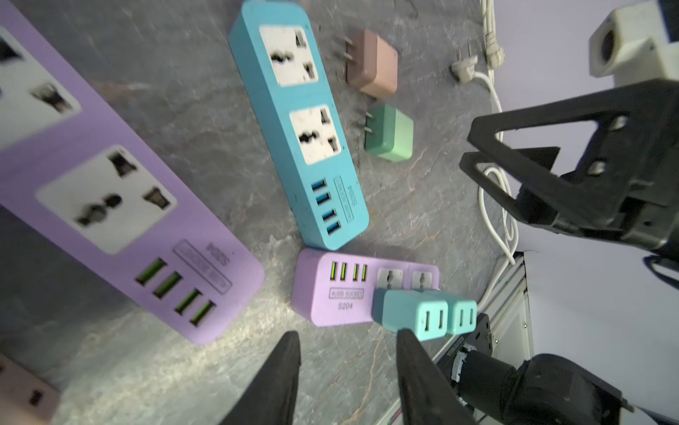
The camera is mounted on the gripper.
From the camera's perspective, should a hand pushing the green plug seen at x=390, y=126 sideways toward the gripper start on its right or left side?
right
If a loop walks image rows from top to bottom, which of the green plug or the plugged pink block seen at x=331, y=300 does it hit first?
the green plug
